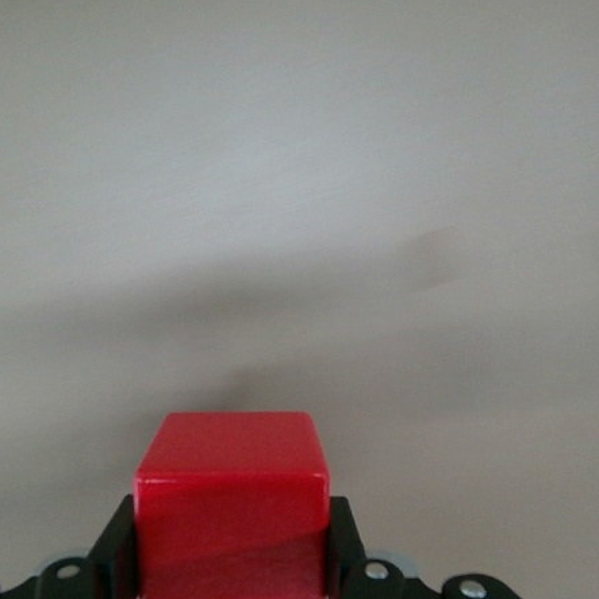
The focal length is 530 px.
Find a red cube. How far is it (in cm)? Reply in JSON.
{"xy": [230, 488], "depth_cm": 13.7}
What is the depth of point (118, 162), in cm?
26.8
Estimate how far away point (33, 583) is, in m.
0.118
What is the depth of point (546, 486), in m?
0.311
